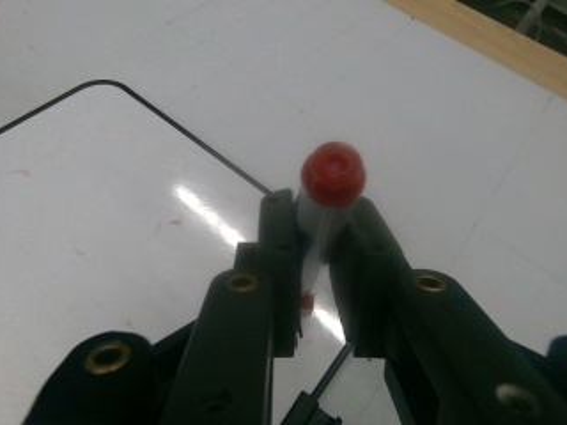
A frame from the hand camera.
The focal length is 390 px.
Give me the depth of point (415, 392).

6.4 centimetres

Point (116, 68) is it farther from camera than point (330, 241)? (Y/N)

Y

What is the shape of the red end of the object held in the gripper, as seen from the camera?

Round

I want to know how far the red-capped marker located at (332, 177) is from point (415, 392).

4.1 centimetres

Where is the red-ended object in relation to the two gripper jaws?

Between the two jaws

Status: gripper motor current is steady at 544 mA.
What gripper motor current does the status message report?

The reported gripper motor current is 544 mA.

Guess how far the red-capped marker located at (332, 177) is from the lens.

7.7 centimetres

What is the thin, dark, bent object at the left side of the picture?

A thin black line, possibly a cable

